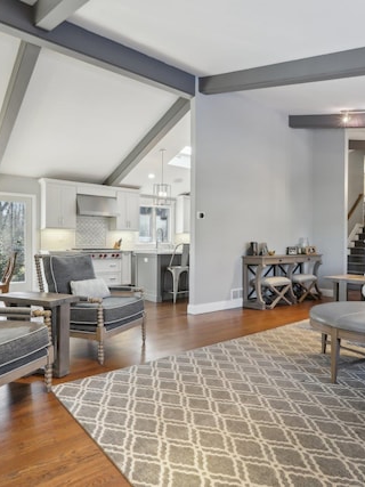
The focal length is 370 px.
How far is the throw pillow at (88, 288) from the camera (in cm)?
362.9
